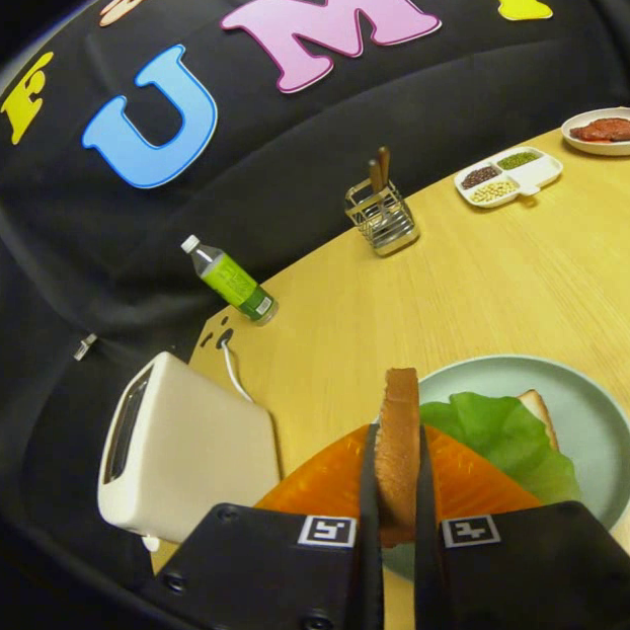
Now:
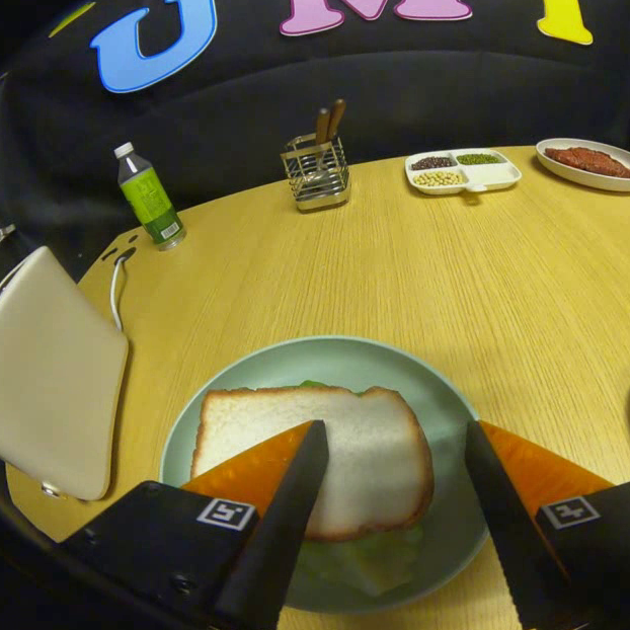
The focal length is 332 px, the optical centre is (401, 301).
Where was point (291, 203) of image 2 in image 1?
[368, 251]
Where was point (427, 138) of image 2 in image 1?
[461, 151]
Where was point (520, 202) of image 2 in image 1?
[570, 190]
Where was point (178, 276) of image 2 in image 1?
[289, 344]
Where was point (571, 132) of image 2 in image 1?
[583, 104]
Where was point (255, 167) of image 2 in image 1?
[317, 226]
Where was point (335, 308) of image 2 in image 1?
[454, 333]
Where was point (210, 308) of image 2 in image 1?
[337, 362]
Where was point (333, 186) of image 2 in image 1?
[404, 226]
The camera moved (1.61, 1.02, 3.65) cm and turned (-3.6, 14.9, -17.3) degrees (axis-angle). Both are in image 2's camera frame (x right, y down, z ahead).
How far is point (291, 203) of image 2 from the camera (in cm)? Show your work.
Same point in image 1: (368, 251)
Lens distortion: too large to triangulate
Estimated depth ≈ 47.1 cm
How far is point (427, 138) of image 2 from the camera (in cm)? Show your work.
Same point in image 1: (461, 151)
Lens distortion: too large to triangulate
Estimated depth ≈ 56.8 cm
